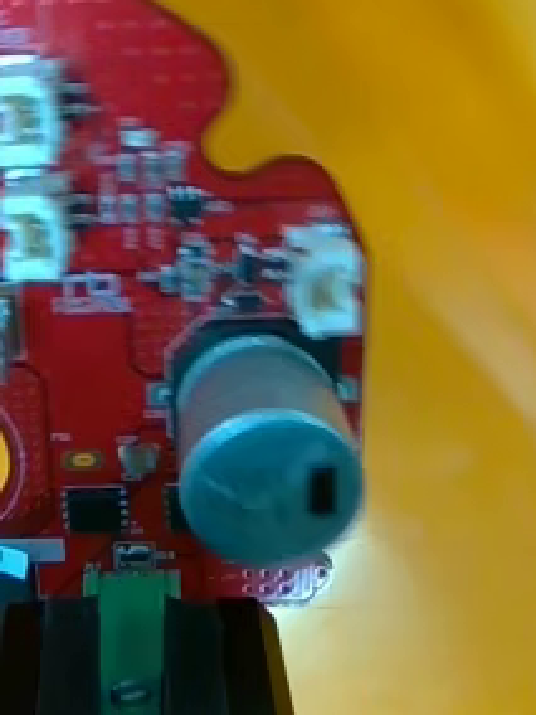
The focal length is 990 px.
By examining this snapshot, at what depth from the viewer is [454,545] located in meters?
0.21

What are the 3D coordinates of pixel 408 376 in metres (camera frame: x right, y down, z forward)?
(0.026, 0.003, 0.192)

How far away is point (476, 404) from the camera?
0.652 ft

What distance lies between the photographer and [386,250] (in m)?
0.18

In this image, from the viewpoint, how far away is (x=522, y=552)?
0.710ft

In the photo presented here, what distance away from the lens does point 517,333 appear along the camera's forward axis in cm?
19.3

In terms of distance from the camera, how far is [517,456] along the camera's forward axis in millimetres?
206

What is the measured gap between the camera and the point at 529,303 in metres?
0.19

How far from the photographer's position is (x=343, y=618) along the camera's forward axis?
0.21 m

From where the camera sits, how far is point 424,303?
0.19 meters
